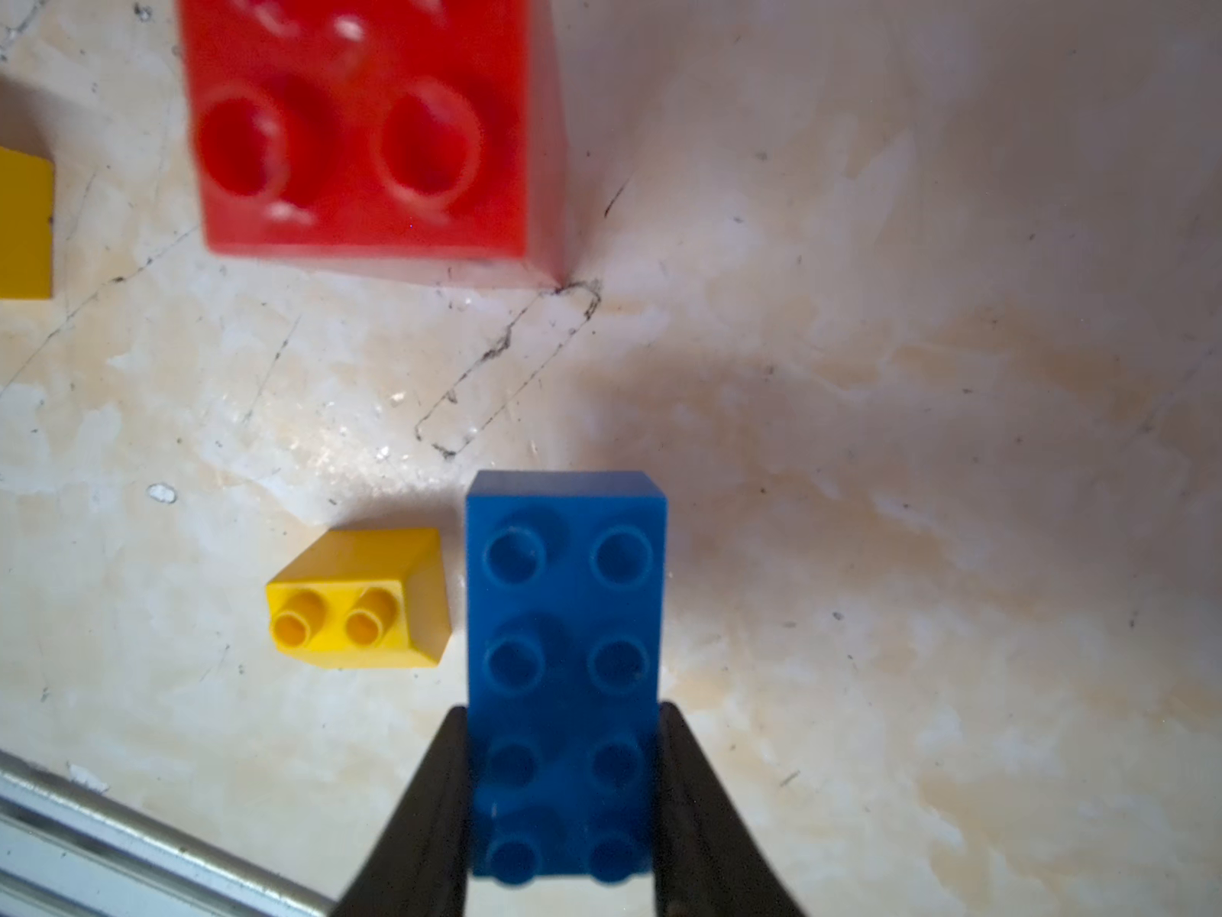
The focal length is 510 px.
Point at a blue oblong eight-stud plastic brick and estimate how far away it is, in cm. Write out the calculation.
Position in the image: (564, 533)
Opposite edges: (469, 678), (657, 678)
Apparent span = 657 - 469 = 188 px
True span ≈ 3.0 cm
Depth = focal length * true span / apparent span = 510 * 3.0 / 188 = 8.1 cm
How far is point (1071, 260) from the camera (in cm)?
11.5
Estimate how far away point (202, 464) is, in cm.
13.9
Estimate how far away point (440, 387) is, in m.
0.130
